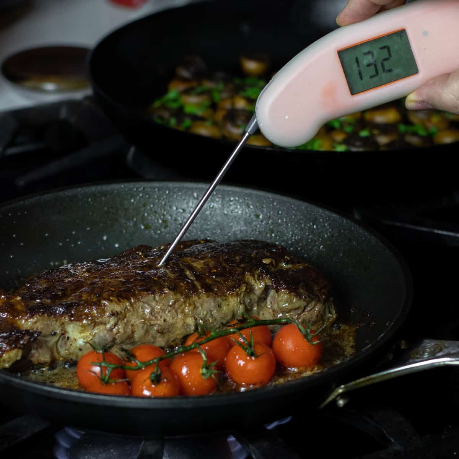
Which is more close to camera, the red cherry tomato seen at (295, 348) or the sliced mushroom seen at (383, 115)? red cherry tomato
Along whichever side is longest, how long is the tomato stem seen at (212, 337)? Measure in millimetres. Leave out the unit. 128
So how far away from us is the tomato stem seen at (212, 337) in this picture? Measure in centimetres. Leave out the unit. 50.1
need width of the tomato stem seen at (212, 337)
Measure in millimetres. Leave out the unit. 25
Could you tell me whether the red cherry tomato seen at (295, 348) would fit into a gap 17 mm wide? No
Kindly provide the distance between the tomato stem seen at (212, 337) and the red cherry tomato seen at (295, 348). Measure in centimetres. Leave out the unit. 5.2
